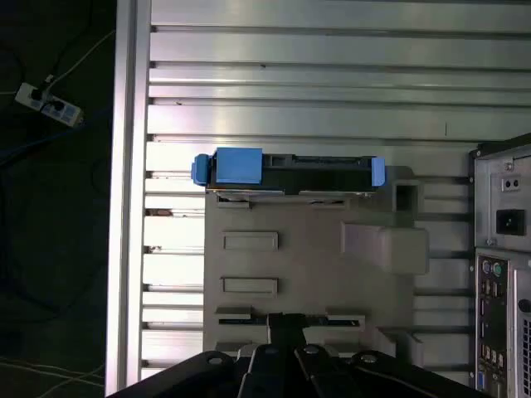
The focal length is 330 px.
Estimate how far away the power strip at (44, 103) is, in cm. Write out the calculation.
True size: about 24.3 cm
Edges: (18, 91), (82, 120)
Apparent size = sqrt((82 - 18)^2 + (120 - 91)^2) = 70 px
Distance from the camera = focal length * true size / apparent size = 330 * 24.3 / 70 = 114.6 cm
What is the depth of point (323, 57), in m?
0.352
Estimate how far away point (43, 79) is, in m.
1.161
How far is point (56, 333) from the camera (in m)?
1.143
